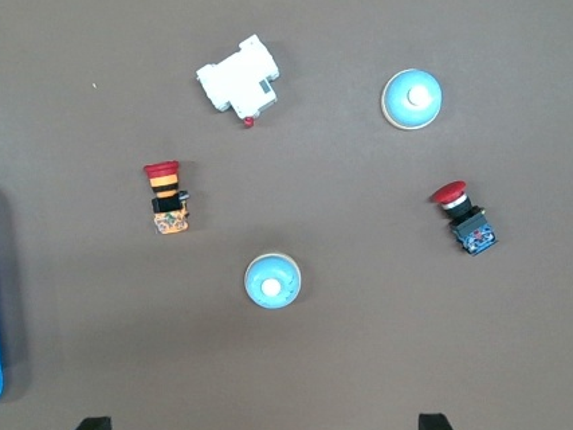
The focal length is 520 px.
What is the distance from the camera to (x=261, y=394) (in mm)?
611

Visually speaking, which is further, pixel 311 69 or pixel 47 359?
pixel 47 359

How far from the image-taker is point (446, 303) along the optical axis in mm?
593

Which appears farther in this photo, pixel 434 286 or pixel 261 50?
pixel 434 286

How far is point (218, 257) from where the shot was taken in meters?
0.598

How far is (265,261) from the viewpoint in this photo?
0.573 metres

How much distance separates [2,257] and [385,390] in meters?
0.475

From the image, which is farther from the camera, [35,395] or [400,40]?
[35,395]

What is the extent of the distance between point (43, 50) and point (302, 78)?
28.7 centimetres

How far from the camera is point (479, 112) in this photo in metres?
0.572

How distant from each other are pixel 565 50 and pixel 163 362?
22.63 inches

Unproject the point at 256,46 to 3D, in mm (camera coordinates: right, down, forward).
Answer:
(-30, -173, 541)

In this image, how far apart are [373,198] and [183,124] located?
22.8cm

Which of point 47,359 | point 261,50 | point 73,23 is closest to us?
point 261,50

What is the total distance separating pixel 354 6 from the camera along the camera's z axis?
567 millimetres

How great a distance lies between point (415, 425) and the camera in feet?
1.995

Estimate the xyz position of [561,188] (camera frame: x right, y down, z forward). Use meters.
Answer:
(0.310, -0.030, 0.576)

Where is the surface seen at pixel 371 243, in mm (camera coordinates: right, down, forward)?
(97, 33, 590)

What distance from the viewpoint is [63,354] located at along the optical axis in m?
0.614

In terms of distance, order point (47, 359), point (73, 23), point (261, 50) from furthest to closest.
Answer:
point (47, 359)
point (73, 23)
point (261, 50)

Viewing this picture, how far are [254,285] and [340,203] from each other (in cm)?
13.3

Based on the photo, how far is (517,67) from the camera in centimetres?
56.6

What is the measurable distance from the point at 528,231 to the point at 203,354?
40.1 centimetres
